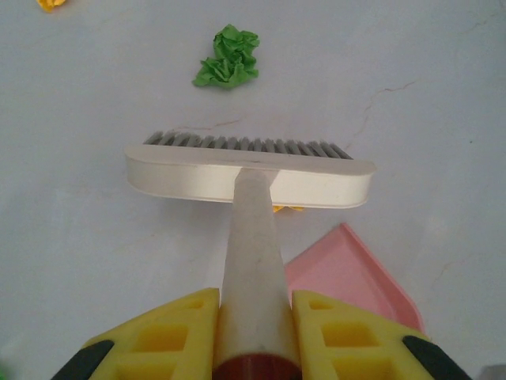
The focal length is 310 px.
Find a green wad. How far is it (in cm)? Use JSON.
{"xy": [227, 56], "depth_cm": 31.7}
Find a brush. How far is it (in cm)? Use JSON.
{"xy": [249, 173], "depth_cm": 17.3}
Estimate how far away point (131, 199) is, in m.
0.287
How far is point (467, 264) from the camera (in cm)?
33.7
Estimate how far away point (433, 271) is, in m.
0.328
